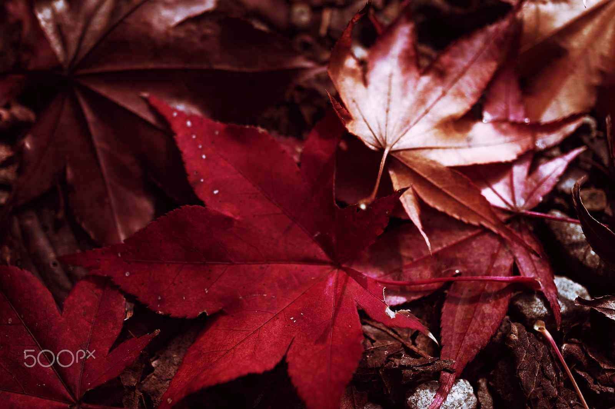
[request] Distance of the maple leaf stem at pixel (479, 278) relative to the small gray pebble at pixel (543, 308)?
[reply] 1.7 cm
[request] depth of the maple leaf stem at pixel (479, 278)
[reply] 7.6 cm
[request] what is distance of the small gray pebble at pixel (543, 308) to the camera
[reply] 8.1 cm
